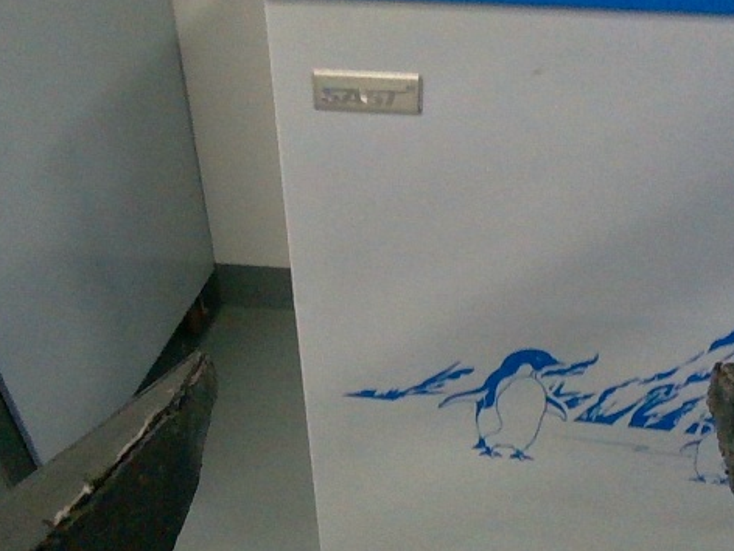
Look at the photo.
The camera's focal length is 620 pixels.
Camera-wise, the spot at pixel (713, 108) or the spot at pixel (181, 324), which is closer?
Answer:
The spot at pixel (713, 108)
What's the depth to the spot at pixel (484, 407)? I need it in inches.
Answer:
20.9 in
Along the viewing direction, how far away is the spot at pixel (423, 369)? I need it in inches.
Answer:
20.5 in
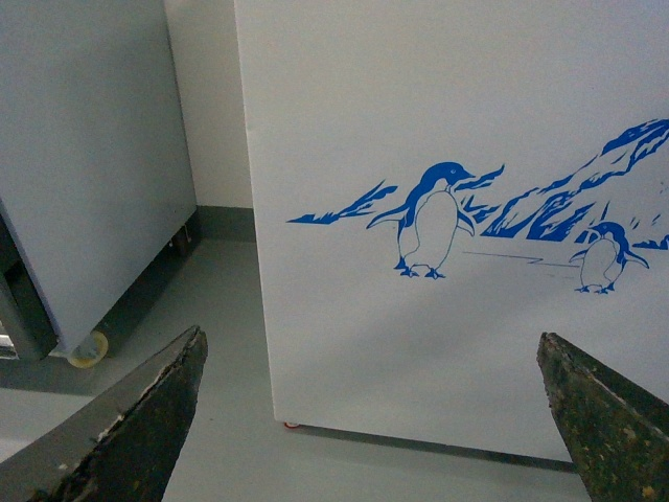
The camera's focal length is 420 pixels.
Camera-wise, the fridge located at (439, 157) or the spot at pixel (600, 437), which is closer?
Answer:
The spot at pixel (600, 437)
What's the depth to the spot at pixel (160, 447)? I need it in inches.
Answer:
3.1 in
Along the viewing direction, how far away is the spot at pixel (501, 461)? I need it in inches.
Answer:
22.6 in
